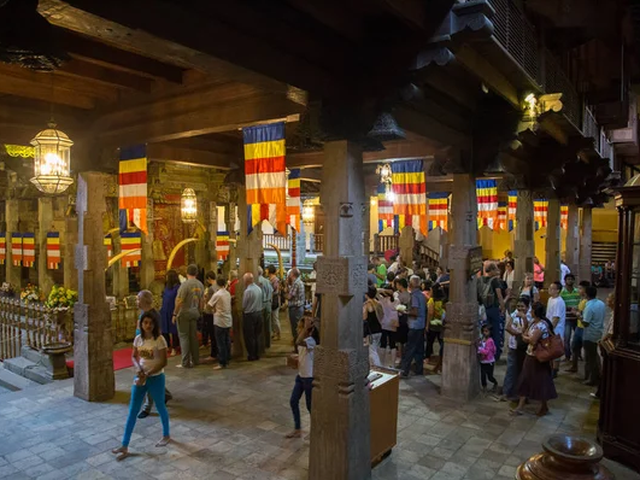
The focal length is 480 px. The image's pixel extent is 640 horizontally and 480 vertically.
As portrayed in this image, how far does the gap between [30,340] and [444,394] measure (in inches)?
351

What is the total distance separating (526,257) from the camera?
14.6 m

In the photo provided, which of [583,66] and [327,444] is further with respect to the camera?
[583,66]

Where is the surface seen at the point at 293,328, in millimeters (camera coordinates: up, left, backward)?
(-2112, 630, -11506)

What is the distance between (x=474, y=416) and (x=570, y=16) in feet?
21.8

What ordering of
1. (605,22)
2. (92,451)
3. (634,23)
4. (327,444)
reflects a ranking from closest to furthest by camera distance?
(327,444) < (92,451) < (605,22) < (634,23)

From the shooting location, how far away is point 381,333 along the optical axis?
1013 centimetres

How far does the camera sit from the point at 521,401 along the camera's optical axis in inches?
318

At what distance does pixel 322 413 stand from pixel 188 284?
18.3 ft

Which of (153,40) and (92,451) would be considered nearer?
(153,40)

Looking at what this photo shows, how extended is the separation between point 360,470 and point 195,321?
19.5 ft

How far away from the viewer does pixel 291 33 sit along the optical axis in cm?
471

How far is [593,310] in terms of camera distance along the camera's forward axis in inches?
358

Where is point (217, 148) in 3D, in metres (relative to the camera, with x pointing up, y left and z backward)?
(2.17, 2.44, -11.52)

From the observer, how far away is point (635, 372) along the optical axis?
626 cm

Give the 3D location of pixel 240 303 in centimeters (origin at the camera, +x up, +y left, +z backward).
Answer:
(-149, 187, -1136)

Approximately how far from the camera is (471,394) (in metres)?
8.65

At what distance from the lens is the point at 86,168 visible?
8.41m

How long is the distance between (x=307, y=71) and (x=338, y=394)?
11.7 feet

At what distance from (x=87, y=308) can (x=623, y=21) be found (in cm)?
1101

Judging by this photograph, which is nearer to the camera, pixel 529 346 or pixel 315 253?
pixel 529 346

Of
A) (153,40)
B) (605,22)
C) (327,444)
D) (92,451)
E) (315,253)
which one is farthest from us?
(315,253)

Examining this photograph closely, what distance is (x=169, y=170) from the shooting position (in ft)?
47.7
